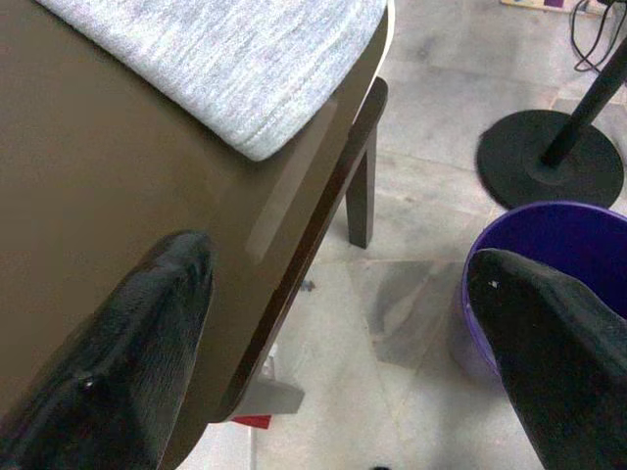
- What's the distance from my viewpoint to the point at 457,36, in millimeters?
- approximately 1016 mm
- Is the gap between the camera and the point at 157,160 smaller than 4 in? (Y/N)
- N
